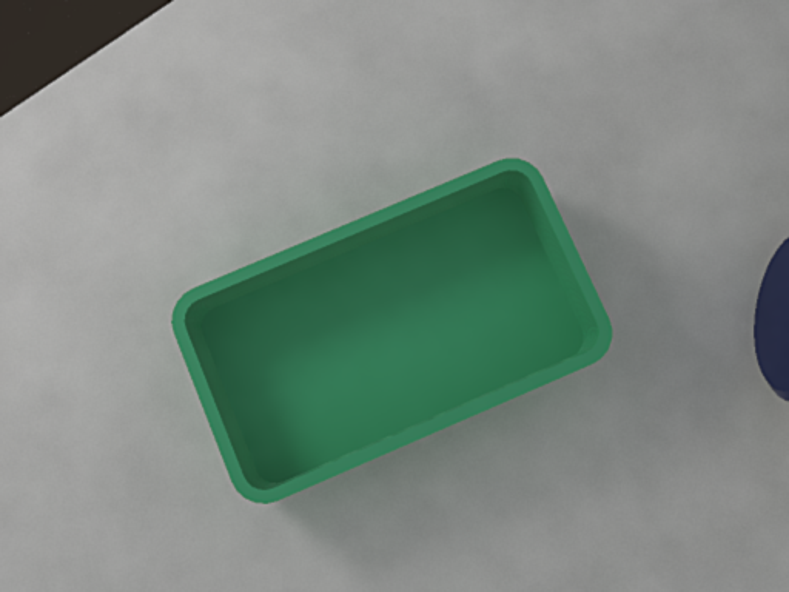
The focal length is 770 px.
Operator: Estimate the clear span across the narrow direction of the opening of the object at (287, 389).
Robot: 8 cm
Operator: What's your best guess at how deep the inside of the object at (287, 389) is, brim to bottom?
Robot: 3 cm
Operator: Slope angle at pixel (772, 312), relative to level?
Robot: 90 degrees
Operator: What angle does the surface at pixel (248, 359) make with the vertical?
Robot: 90 degrees
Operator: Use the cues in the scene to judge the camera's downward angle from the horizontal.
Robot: 82 degrees
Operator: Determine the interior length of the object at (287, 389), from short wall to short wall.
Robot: 16 cm
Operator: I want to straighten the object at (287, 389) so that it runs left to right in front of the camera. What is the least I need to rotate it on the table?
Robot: 23 degrees
